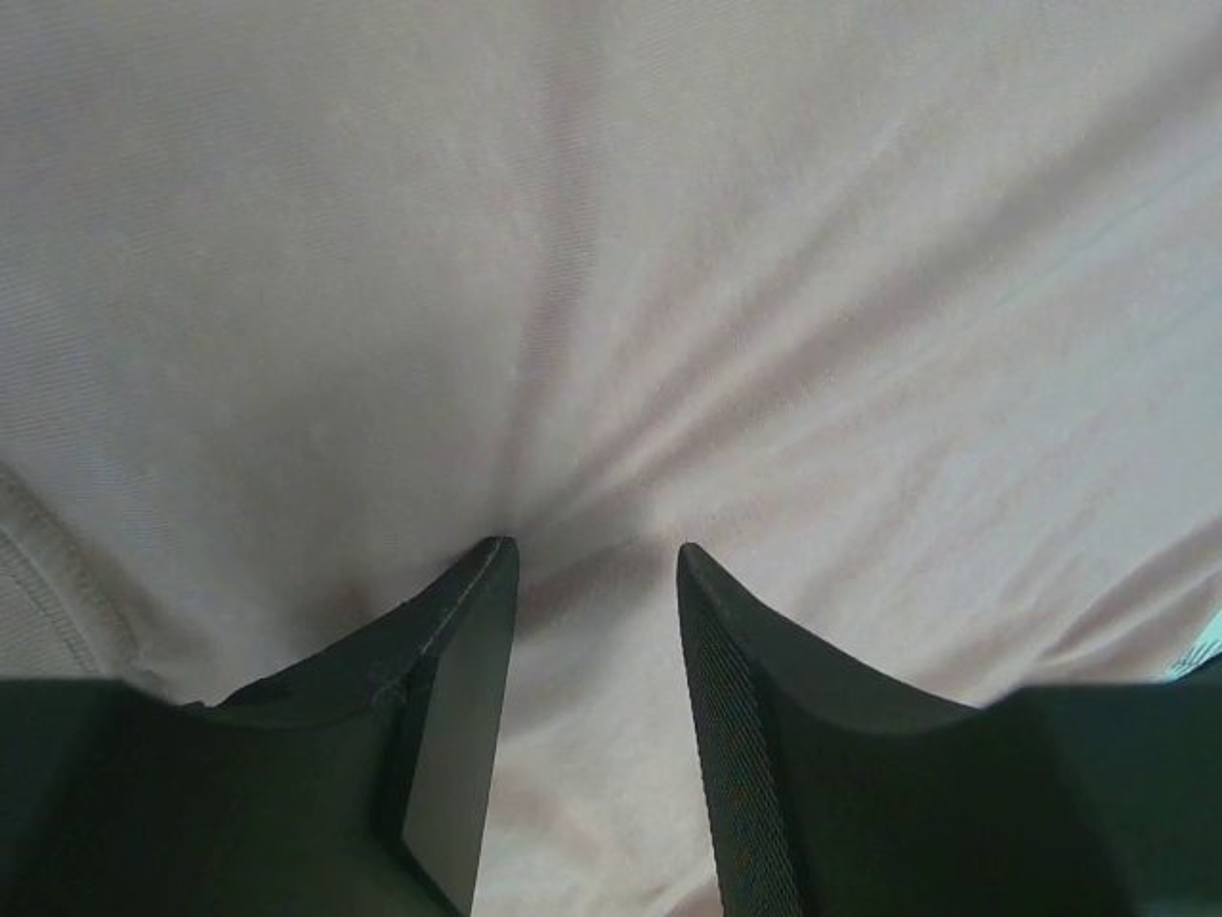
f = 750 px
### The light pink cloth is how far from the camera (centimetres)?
15.9 cm.

